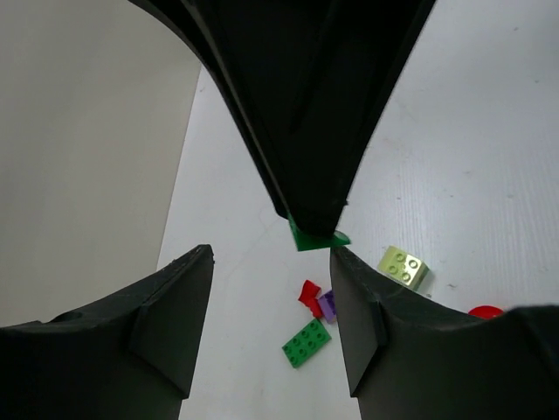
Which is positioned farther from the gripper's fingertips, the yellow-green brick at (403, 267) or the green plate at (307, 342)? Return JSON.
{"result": "green plate"}
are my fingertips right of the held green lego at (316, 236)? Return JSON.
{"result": false}
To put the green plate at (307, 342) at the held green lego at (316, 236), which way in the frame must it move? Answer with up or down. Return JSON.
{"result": "up"}
